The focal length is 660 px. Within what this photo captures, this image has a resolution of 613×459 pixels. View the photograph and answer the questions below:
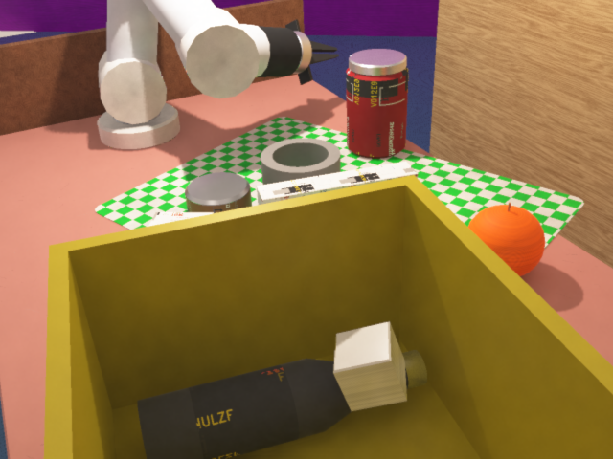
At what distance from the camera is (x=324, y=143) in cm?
91.8

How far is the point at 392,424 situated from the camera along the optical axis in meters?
0.550

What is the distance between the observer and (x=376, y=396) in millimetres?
489

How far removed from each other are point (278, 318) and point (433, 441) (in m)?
0.163

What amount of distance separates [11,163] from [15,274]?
1.080 feet

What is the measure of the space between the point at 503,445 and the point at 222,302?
243 mm

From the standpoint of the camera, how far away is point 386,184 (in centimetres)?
55.4

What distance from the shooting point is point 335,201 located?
1.764 feet

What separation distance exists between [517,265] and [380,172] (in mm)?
234

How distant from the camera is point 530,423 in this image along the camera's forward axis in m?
0.435

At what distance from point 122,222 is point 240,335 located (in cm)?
34.6

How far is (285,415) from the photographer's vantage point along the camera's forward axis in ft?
1.652

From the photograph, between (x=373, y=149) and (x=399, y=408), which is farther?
(x=373, y=149)

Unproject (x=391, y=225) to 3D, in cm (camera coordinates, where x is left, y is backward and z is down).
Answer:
(-7.2, -56.8, -0.4)

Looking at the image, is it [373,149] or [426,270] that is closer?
[426,270]

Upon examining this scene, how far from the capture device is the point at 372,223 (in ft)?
1.838

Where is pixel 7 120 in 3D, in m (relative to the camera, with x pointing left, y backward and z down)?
(0.512, -1.119, -0.188)

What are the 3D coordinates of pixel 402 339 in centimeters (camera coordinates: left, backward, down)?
(-9.1, -63.1, 10.5)

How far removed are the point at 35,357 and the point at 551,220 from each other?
605 millimetres

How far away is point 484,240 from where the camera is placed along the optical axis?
684mm
